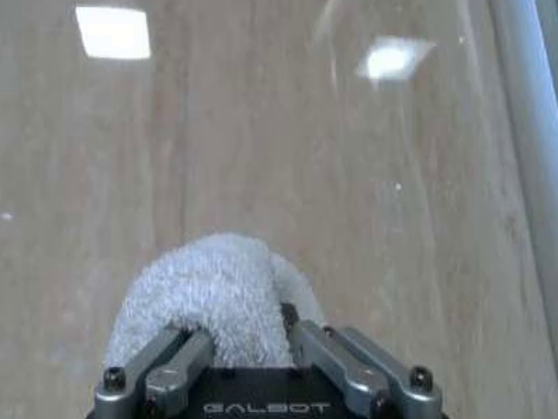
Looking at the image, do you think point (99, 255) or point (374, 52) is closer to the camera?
point (99, 255)

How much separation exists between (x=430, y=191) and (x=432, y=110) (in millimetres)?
52

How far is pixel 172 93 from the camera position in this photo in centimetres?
32.5

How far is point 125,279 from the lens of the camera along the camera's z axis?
0.943 feet

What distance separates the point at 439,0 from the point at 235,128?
0.203 meters

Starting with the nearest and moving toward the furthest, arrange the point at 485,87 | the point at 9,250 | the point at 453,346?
the point at 9,250, the point at 453,346, the point at 485,87

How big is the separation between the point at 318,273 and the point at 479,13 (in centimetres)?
23.3

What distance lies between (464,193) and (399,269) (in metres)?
0.073

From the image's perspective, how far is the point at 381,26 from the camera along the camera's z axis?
1.247 feet

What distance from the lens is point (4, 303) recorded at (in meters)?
0.267

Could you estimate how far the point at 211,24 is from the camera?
0.345m

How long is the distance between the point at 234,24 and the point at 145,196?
0.125 metres

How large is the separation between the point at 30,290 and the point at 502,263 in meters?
0.325

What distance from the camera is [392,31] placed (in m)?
0.381

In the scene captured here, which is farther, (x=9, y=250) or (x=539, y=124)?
(x=539, y=124)

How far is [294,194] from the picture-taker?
1.075ft

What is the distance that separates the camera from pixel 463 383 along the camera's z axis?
32.2 centimetres

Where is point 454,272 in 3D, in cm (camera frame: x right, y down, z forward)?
(12.3, 3.2, 34.1)

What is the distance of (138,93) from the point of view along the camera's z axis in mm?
318

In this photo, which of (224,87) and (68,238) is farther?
(224,87)

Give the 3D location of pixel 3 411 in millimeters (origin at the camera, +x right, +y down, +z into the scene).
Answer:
(-159, 88, 254)

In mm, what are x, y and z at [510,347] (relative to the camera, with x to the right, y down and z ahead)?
(157, 70, 337)

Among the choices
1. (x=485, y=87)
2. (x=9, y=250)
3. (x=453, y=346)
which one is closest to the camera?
(x=9, y=250)
